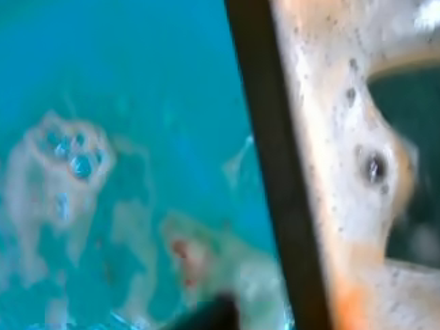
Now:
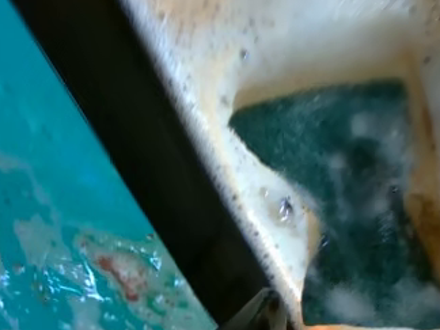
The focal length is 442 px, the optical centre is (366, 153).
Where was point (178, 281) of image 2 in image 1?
[234, 268]
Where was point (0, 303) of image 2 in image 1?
[65, 278]
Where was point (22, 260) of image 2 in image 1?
[106, 236]
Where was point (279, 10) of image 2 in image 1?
[378, 48]
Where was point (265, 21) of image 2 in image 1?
[367, 54]
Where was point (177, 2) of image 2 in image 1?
[310, 36]
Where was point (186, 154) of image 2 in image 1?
[287, 142]
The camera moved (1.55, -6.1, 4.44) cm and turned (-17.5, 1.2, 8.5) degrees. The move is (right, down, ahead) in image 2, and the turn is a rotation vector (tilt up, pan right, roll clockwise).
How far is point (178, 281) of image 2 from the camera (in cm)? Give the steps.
Same point in image 1: (234, 268)
Lens distortion: small
Without the rotation = (234, 268) rotated by (17.5, -1.2, -8.5) degrees = (237, 149)
Parallax in y = 149 - 281 = -132 px
Pixels from centre = 149 - 153 = -4 px
Depth = (focal length × move down - pixels from centre × move ahead) / parallax = (442 × (-6.1) - (-4) × 4.44) / (-132) = (-2696.2 - (-17.76)) / (-132) = -2678.44 / (-132) = 20.3 cm
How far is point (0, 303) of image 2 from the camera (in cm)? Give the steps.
Same point in image 1: (65, 278)
Lens distortion: too large to triangulate
Depth by eye ≈ 24.1 cm
